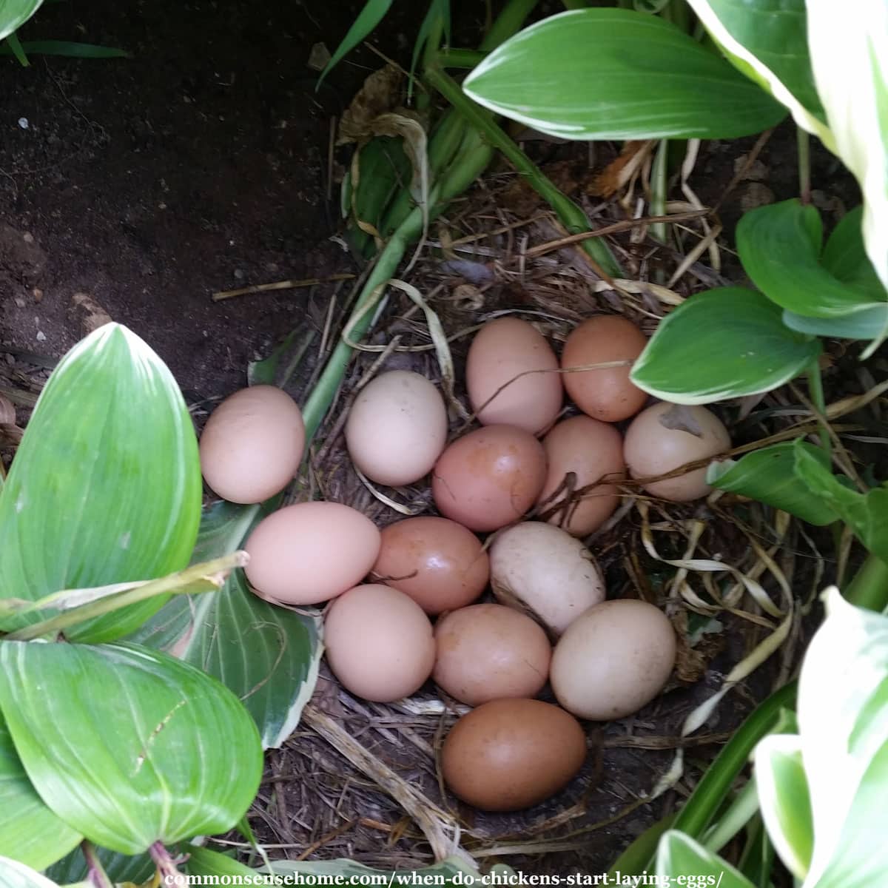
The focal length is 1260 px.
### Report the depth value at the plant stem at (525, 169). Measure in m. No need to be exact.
About 0.51 m.

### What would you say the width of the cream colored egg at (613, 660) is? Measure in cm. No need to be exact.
I'd say 4 cm.

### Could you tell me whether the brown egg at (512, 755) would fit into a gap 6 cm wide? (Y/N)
Y

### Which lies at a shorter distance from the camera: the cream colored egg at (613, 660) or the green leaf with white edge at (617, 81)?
Going with the green leaf with white edge.

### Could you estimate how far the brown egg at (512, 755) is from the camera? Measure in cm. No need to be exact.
It's about 48 cm away.

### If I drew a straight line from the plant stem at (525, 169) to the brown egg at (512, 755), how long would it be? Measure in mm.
About 233 mm apart.

